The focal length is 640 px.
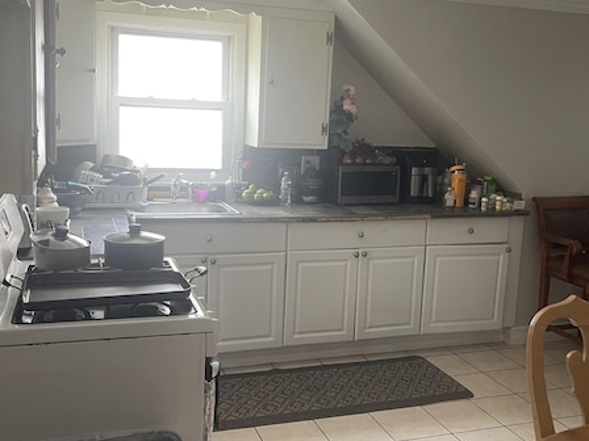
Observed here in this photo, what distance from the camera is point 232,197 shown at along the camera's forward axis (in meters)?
3.79

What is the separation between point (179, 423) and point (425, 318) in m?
2.28

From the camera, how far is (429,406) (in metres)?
3.12

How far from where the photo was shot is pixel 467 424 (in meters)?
2.95

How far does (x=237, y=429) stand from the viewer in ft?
9.22

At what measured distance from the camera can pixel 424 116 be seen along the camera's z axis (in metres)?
4.04

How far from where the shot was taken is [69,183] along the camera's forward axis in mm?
3354

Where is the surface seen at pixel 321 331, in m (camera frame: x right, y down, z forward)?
(0.15, 0.61, 3.59)

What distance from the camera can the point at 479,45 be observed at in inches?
146

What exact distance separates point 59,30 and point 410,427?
2416 millimetres

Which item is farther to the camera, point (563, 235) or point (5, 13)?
point (563, 235)

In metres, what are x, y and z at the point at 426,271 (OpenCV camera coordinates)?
(0.76, 0.29, 3.73)

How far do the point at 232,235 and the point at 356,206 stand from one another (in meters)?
0.87

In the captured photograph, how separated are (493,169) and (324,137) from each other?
1078 millimetres

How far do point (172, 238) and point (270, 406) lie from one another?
3.10 feet

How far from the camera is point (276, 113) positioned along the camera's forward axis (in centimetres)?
368

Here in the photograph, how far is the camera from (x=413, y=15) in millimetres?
3547

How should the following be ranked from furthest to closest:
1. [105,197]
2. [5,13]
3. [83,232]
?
[105,197] → [83,232] → [5,13]

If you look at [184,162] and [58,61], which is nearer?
[58,61]

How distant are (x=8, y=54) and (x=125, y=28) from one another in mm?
2343

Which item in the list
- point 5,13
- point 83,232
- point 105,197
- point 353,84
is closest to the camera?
point 5,13

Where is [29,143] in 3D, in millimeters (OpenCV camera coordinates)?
(-632, -184, 1533)

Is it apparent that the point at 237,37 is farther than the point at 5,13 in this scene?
Yes
